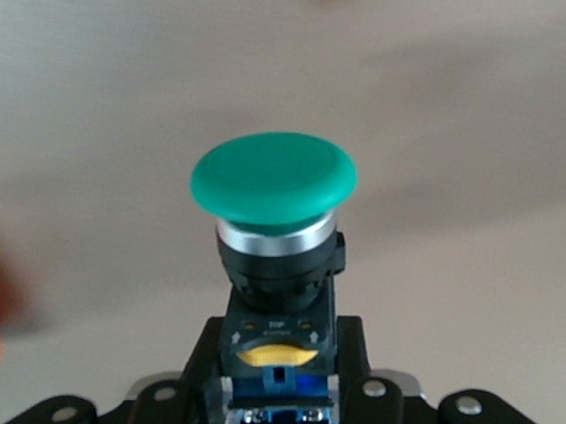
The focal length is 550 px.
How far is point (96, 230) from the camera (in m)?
0.238
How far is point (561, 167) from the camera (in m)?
0.206
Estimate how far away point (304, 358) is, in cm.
12.4
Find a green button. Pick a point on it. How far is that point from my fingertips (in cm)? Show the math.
Where the fingertips would meet: at (284, 348), depth ≈ 16.4 cm
Green button: at (266, 181), depth ≈ 12.0 cm
Forward = object depth - fingertip depth = 12.0 - 16.4 = -4.4 cm
Right of the fingertips ≈ -0.1 cm
Down from the fingertips ≈ -5.4 cm
Total distance = √(forward² + right² + down²) = √((-4.4)² + (-0.1)² + (-5.4)²) = 7.0 cm
